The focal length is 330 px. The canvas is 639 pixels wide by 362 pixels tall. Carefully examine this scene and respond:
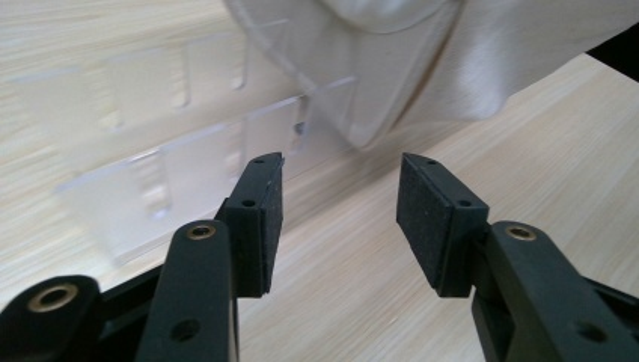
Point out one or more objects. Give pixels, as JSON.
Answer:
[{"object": "clear plastic tray", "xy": [172, 169]}]

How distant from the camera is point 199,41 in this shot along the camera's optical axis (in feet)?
0.574

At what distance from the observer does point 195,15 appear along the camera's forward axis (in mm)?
311

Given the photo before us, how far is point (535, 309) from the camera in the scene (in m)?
0.053

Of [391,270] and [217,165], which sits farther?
[391,270]

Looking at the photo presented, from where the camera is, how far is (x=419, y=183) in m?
0.097

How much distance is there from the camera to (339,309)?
16.9 cm

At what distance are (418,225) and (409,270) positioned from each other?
99 mm

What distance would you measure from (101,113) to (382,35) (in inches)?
5.98

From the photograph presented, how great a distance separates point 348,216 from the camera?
0.667 feet

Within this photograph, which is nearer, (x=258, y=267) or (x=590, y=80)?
(x=258, y=267)

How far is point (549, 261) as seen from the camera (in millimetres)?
64

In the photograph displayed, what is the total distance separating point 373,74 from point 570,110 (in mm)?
267

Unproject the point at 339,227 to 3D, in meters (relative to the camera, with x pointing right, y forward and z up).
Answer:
(0.012, 0.198, -0.028)

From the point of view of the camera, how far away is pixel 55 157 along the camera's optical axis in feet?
0.639

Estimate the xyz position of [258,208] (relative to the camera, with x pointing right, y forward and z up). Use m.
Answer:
(-0.015, 0.079, -0.007)

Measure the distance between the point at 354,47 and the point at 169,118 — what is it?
0.117 m

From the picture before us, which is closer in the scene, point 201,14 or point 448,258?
point 448,258
